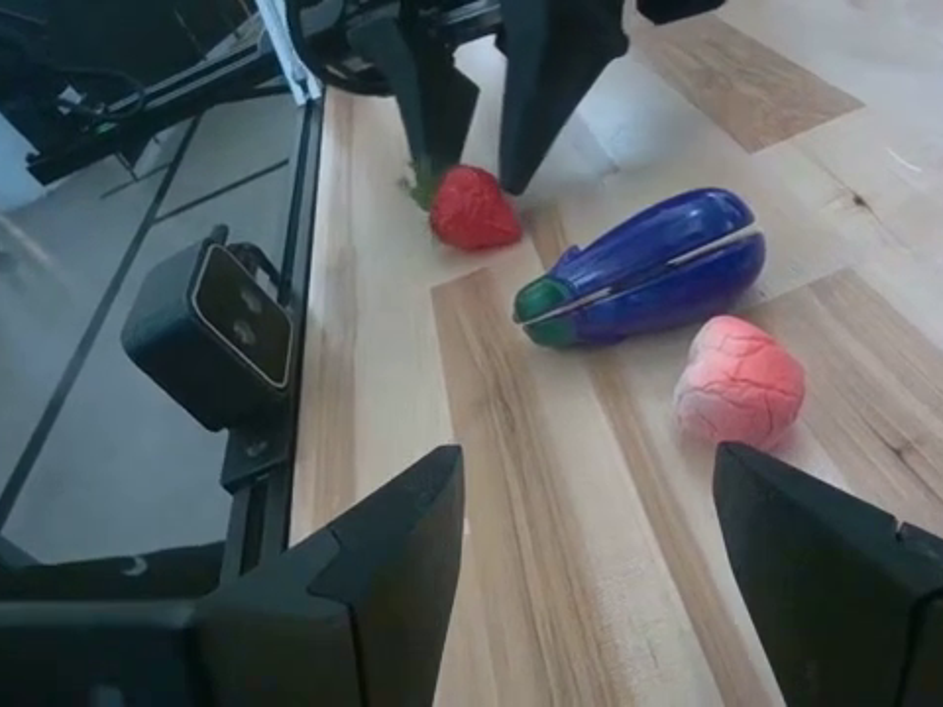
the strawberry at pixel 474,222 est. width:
3 centimetres
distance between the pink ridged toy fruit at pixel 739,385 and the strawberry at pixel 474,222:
14 centimetres
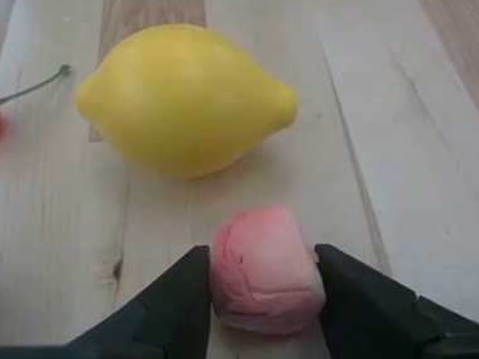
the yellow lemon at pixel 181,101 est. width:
5 centimetres
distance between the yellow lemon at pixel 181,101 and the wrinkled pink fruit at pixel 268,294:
5 centimetres
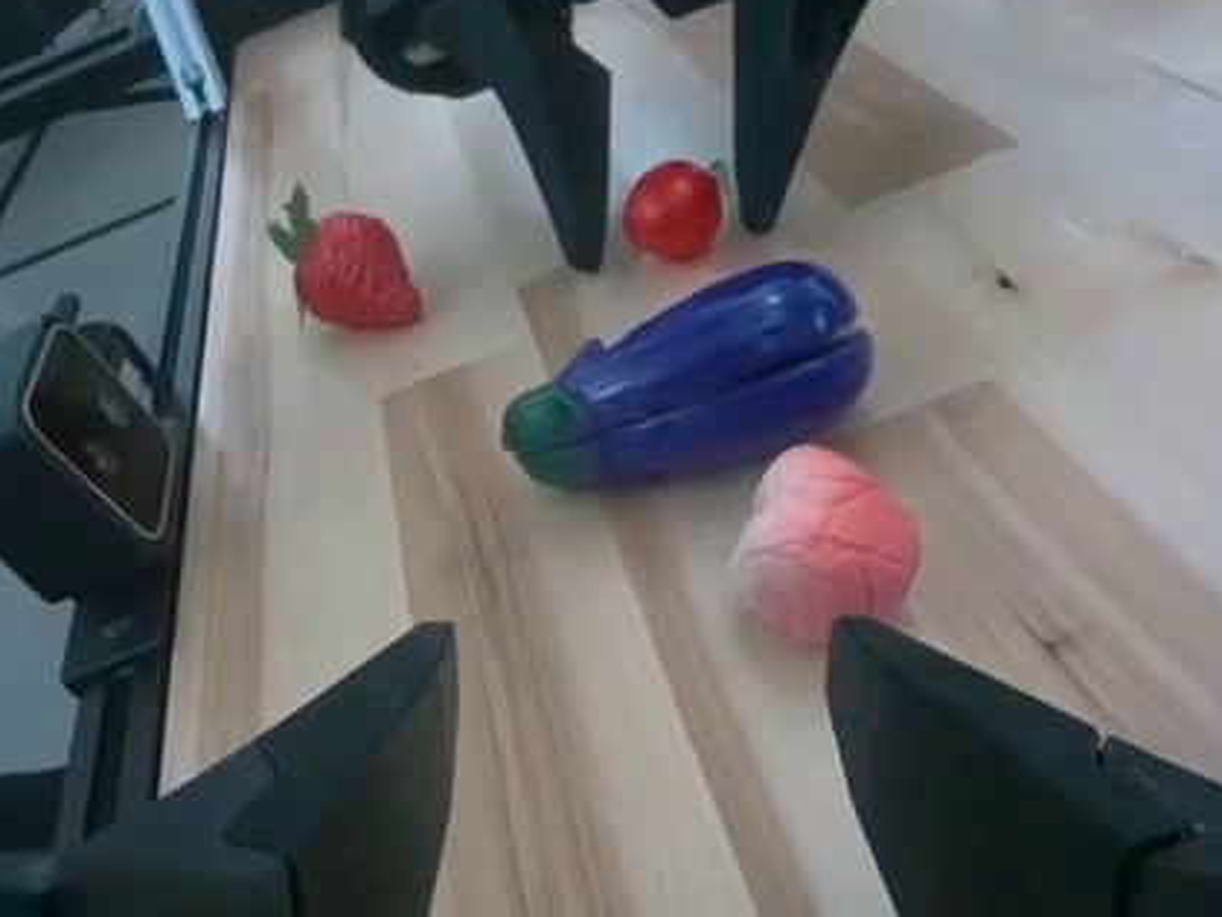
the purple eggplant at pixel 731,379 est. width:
3 centimetres
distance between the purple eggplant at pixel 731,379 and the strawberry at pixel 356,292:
13 centimetres
